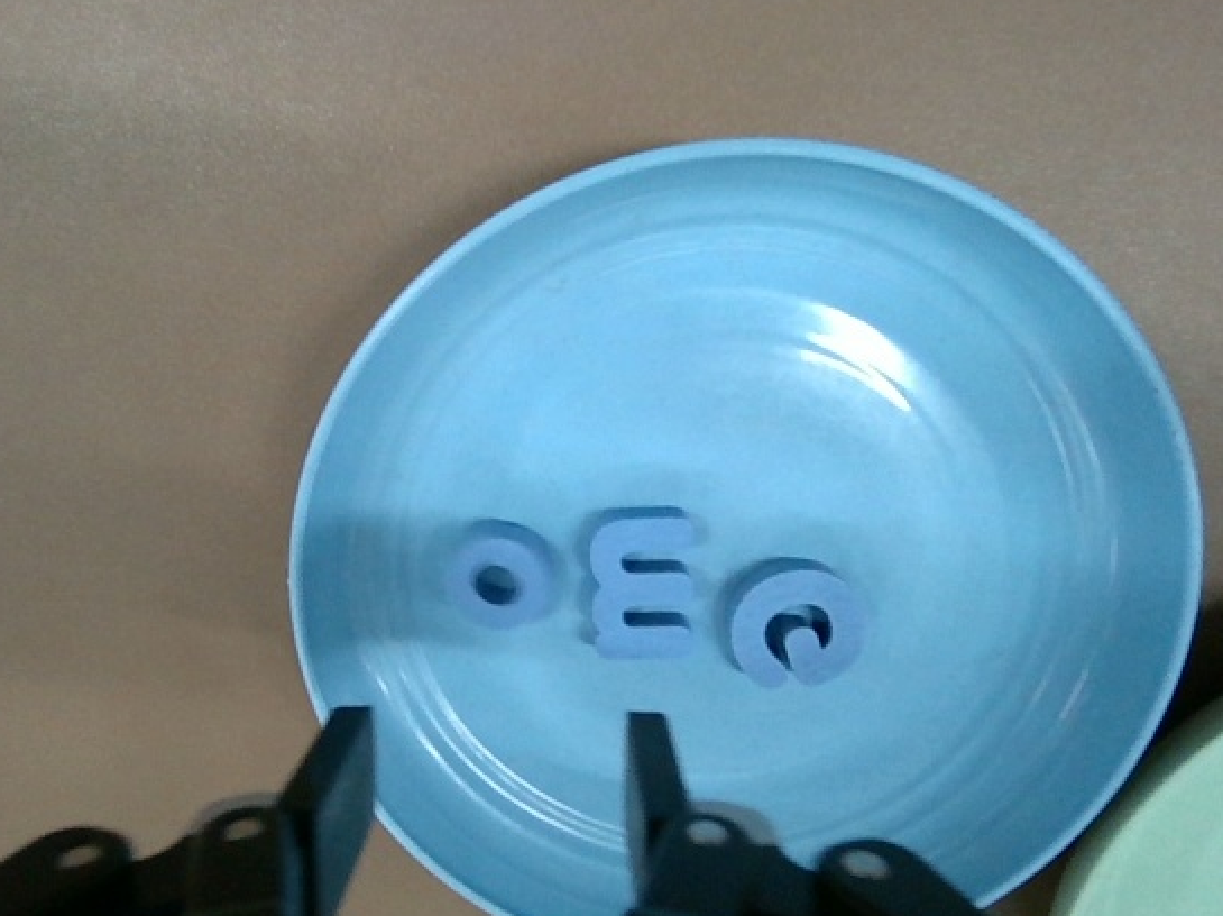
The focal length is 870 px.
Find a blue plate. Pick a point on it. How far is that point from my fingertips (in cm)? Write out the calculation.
Where the fingertips would meet: at (497, 780), depth: about 16.4 cm
Blue plate: at (995, 400), depth: about 19.2 cm
Forward = object depth - fingertip depth = 19.2 - 16.4 = 2.8 cm
Right of the fingertips: about 10.9 cm
Down from the fingertips: about -7.4 cm
Distance = sqrt(forward^2 + right^2 + down^2) = sqrt(2.8^2 + 10.9^2 + (-7.4)^2) = 13.5 cm
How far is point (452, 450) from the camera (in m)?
0.203
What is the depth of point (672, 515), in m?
0.205
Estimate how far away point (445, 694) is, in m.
0.217
